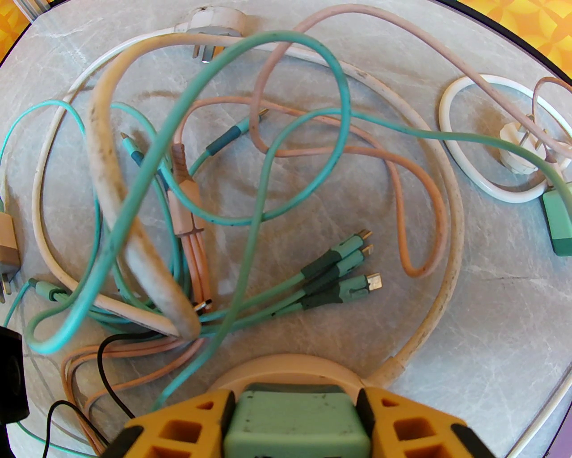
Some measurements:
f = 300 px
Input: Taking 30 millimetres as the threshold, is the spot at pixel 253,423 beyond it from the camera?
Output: Yes
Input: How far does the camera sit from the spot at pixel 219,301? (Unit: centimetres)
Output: The depth is 14.1 centimetres.
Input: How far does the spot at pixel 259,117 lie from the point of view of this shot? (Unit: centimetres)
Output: Estimated at 14.9 centimetres.
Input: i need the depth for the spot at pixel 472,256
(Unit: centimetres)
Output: Roughly 14.3 centimetres from the viewpoint.
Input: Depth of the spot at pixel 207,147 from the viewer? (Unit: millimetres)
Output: The spot at pixel 207,147 sits about 142 millimetres away.
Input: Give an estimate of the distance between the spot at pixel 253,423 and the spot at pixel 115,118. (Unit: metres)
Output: Around 0.188 metres, point to point.
